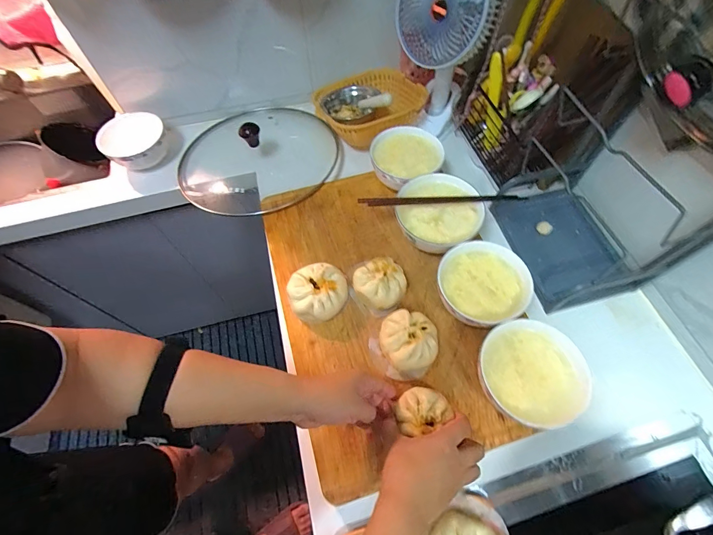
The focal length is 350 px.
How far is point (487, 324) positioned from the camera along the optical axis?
0.448 m

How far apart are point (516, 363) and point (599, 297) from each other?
0.245m

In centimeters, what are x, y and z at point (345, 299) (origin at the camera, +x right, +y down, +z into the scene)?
(-1.6, 4.9, 52.6)

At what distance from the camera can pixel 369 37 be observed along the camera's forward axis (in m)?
0.830

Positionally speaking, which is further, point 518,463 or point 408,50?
point 408,50

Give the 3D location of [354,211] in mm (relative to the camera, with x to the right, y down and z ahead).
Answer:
(-4, -100, 616)

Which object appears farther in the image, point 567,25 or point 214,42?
point 214,42

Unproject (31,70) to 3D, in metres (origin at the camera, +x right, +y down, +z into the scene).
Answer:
(-0.814, -0.492, 0.866)

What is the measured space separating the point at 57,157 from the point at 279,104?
531 millimetres

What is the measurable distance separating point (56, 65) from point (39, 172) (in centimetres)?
31.3

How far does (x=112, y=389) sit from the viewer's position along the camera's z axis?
11.55 inches

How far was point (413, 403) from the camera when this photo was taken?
415 mm

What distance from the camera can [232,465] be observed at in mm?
1128

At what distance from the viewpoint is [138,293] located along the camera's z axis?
3.047 ft

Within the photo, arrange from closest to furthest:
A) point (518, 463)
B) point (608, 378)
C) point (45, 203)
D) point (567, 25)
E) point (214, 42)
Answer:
point (518, 463) → point (608, 378) → point (567, 25) → point (214, 42) → point (45, 203)

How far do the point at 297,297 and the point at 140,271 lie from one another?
0.611m

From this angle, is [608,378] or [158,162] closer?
[608,378]

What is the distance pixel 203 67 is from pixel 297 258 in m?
0.430

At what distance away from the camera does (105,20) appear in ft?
1.879

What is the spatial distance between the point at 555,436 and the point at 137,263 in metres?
0.951

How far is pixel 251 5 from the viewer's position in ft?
1.975

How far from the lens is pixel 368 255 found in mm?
588

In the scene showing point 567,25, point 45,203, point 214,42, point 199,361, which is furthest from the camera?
point 45,203
